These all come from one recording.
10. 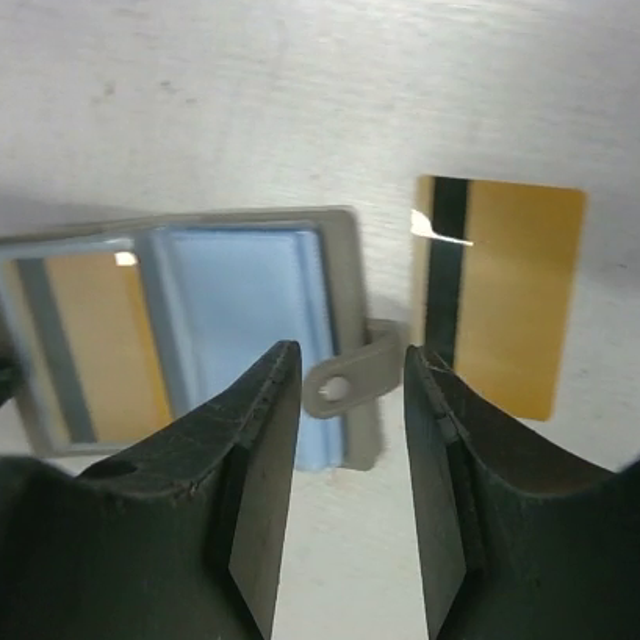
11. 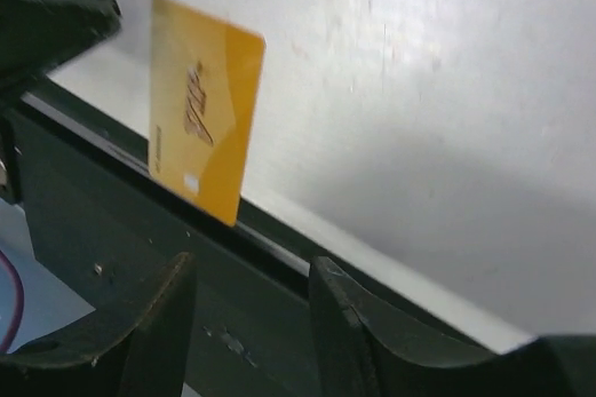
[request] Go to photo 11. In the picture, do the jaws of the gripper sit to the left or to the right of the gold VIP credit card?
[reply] Right
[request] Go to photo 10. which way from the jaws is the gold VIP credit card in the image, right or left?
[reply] Right
